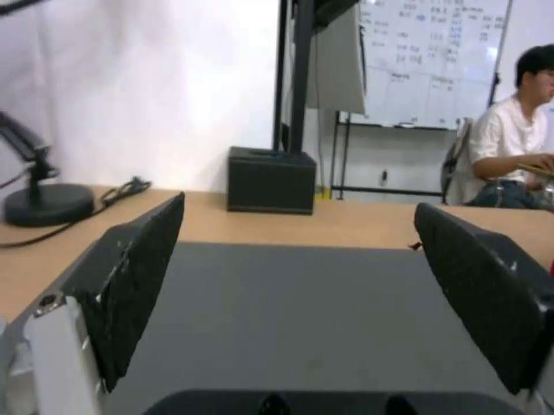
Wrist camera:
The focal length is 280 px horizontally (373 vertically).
Q: i need the depth for the spot at (462, 349)
Options: 345 mm | 202 mm | 589 mm | 1007 mm
A: 345 mm
Q: For this image, determine the depth of the spot at (131, 293).
Options: 142 mm | 85 mm
A: 85 mm
Q: How much distance separates the camera from the spot at (192, 108)?
Options: 685 mm | 1262 mm | 372 mm | 202 mm
A: 685 mm
Q: please estimate depth for the spot at (124, 32)
Options: 628 mm | 395 mm
A: 628 mm
Q: depth of the spot at (506, 180)
Options: 885 mm | 1741 mm
A: 1741 mm
Q: Give me the range from the camera to the spot at (283, 221).
Options: 632 mm | 1384 mm
A: 632 mm
